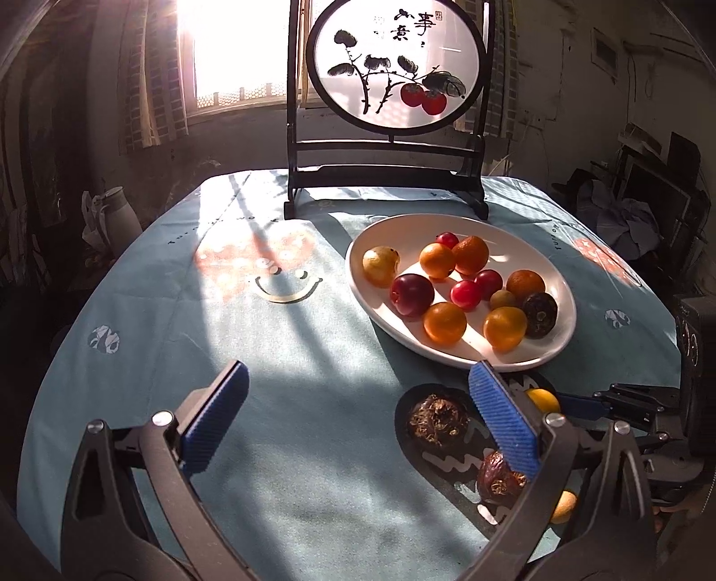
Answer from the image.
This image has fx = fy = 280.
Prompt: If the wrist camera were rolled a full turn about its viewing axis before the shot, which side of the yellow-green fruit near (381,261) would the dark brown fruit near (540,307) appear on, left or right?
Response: right

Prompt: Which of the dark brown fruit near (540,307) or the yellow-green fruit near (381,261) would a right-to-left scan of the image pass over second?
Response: the yellow-green fruit

